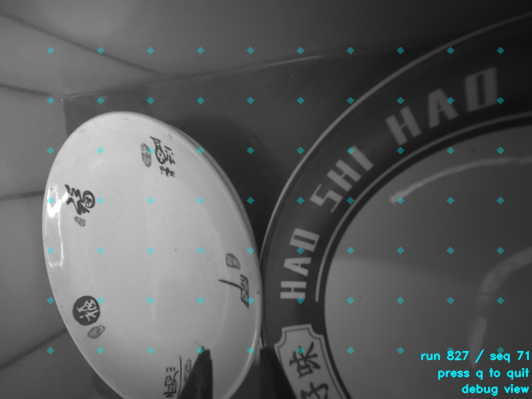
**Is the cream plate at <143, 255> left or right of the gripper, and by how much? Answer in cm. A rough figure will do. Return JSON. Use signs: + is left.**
{"left_cm": 5}

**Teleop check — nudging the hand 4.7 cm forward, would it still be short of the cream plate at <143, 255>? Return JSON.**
{"estimate": true}

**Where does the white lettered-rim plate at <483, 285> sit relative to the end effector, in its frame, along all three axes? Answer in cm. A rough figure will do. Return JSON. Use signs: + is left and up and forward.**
{"left_cm": -9, "up_cm": 2, "forward_cm": 1}

